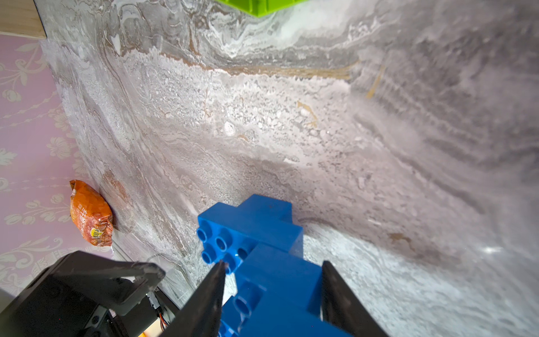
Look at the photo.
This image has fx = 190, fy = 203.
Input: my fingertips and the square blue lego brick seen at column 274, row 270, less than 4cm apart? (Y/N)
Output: Y
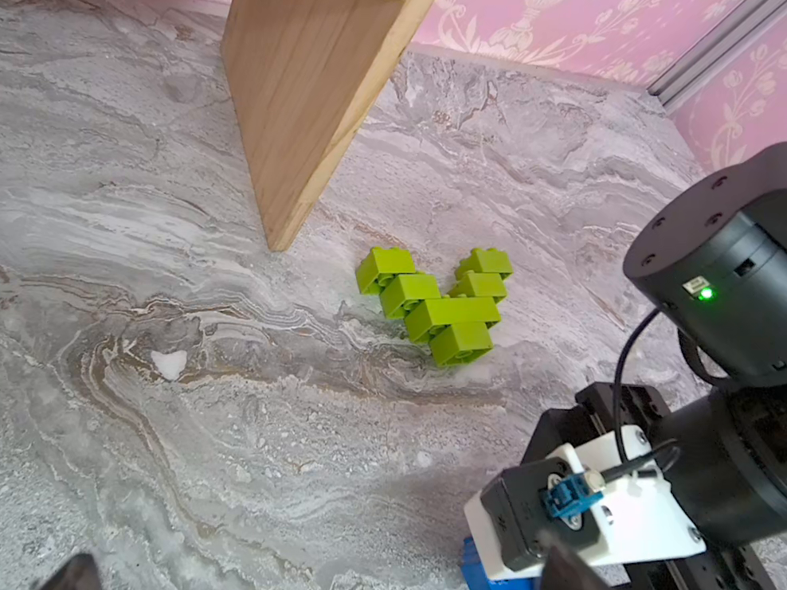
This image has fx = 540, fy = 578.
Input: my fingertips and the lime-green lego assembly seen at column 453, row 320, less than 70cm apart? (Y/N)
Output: Y
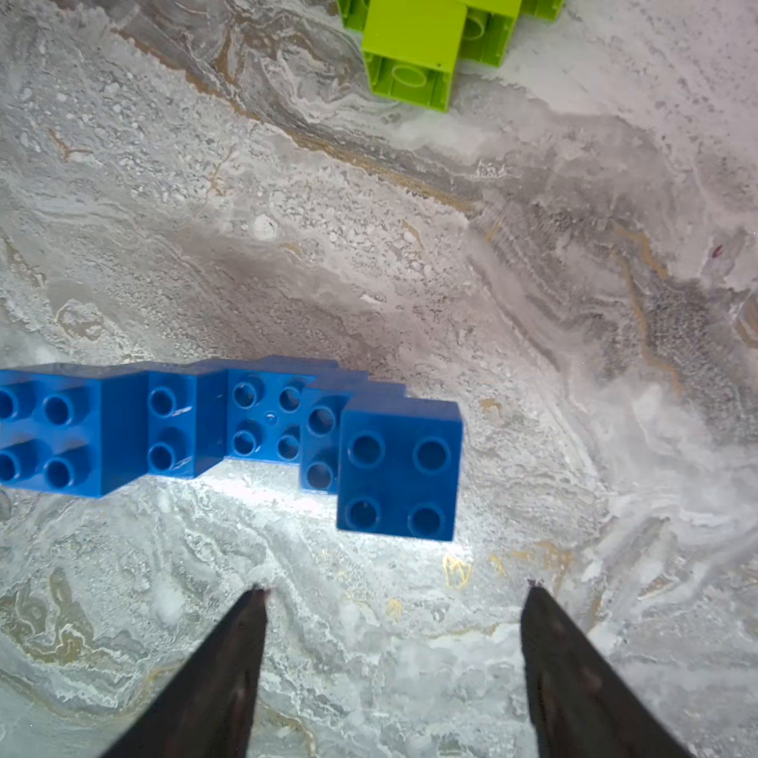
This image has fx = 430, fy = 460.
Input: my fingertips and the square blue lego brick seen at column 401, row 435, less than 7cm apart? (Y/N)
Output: Y
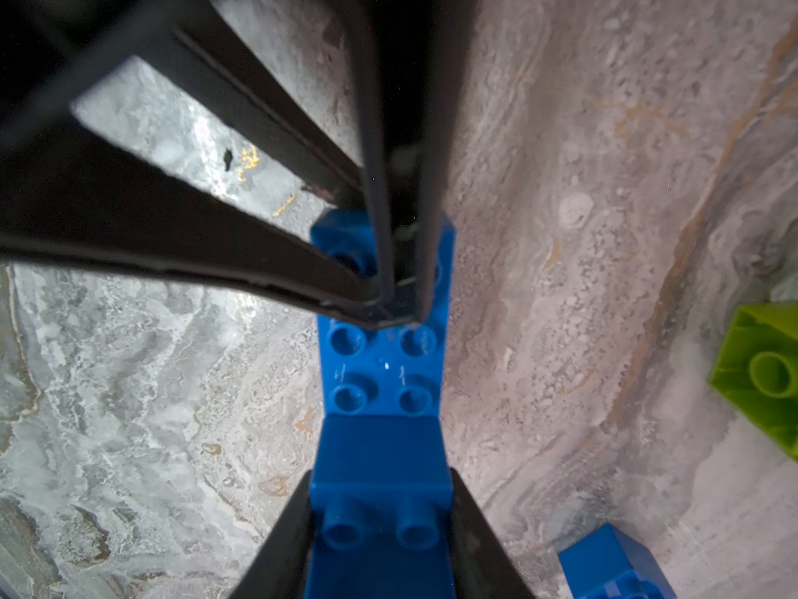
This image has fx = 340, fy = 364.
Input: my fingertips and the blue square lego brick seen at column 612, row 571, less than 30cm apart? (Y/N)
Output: Y
